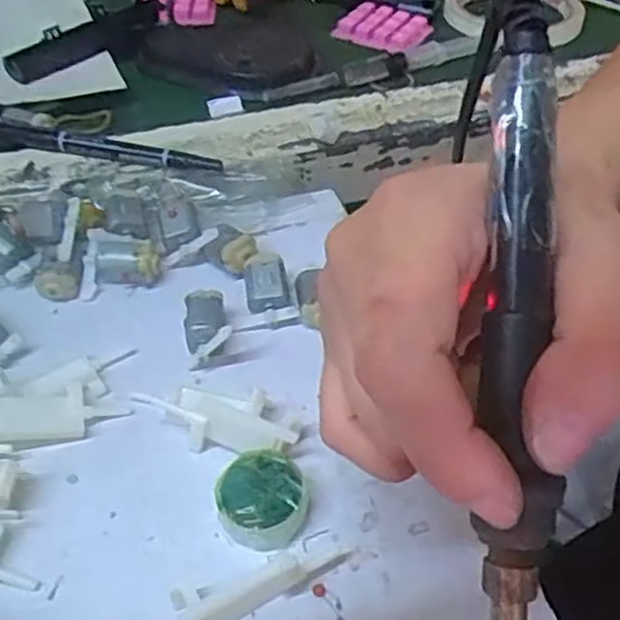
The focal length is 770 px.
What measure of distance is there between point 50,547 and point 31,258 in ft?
0.49

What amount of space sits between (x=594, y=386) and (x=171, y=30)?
1.406 feet

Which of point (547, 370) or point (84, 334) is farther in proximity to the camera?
point (84, 334)

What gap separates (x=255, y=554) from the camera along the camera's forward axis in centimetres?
27.6

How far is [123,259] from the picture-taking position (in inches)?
14.20

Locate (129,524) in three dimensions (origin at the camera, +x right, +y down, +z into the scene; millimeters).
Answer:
(-67, 80, 285)

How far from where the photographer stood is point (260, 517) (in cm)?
26.9

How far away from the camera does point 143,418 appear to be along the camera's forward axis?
318 millimetres

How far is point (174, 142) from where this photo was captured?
0.43 m

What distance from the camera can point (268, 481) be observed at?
0.911 ft

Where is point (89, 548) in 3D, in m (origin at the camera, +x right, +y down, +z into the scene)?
(-0.080, 0.087, 0.279)

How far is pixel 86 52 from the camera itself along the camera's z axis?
0.48 m

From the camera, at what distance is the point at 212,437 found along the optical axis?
0.993 feet

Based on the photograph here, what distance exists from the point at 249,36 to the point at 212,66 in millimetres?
44

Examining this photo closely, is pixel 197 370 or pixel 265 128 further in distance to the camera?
pixel 265 128

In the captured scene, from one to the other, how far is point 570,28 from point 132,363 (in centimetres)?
40.2

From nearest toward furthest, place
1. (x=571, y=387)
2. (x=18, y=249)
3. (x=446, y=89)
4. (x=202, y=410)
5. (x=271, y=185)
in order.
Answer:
(x=571, y=387) < (x=202, y=410) < (x=18, y=249) < (x=271, y=185) < (x=446, y=89)

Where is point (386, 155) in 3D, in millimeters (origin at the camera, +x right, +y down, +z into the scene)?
(45, -90, 447)

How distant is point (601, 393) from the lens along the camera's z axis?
0.537 feet

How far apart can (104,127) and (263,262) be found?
0.17m

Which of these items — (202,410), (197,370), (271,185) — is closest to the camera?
(202,410)

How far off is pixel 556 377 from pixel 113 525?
186mm
